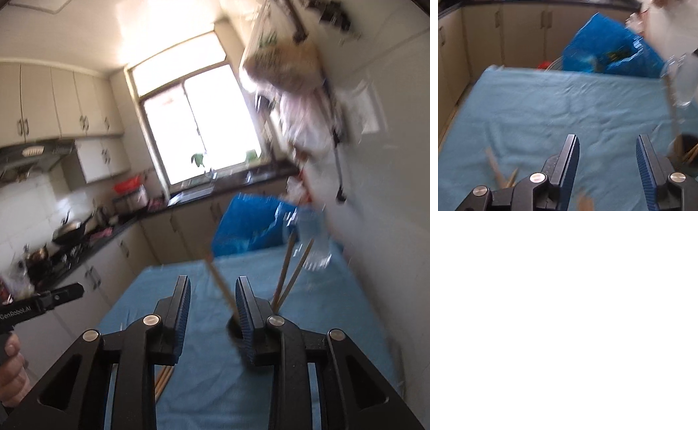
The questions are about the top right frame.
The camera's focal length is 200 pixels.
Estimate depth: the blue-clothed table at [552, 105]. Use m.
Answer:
Somewhere near 0.50 m.
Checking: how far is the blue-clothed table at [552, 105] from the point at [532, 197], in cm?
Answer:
Looks like 43 cm.
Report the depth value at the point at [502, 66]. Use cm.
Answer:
165 cm.
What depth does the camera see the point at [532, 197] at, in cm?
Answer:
Depth: 7 cm.
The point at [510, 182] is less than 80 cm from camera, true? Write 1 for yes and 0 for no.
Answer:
1
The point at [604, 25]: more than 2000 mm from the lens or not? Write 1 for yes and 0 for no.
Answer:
0
